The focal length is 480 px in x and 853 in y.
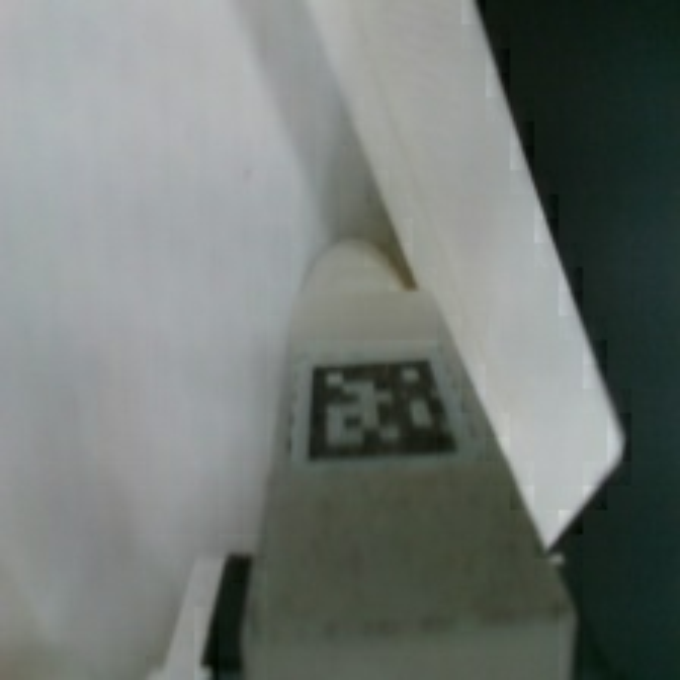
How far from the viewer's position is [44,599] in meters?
0.141

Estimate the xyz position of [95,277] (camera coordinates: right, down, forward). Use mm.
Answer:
(-66, -9, 128)

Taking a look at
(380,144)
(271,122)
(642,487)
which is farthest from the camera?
(642,487)

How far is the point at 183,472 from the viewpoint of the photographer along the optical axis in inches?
5.39

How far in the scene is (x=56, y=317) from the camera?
0.129m

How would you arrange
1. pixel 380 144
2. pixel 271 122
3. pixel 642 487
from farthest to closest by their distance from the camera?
pixel 642 487 → pixel 271 122 → pixel 380 144

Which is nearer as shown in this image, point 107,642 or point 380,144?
point 380,144

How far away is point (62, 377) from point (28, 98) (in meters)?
0.042

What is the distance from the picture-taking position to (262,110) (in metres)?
0.123

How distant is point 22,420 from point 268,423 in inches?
2.66

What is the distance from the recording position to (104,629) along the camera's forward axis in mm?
143

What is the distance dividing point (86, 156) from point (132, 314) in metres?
0.025

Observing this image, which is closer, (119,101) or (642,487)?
(119,101)

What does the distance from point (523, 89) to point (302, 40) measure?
5.9cm

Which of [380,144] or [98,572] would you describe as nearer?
[380,144]

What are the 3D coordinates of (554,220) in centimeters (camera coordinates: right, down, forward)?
(5.8, -1.8, 13.3)

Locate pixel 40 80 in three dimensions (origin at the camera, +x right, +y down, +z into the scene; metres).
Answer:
(-0.076, -0.036, 0.120)

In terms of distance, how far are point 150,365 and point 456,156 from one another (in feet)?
0.285

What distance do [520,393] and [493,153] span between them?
0.032 meters

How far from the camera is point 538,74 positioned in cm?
12.7

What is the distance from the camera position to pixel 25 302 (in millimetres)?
128

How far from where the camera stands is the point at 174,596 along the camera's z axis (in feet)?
0.466

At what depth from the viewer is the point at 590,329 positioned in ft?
0.452
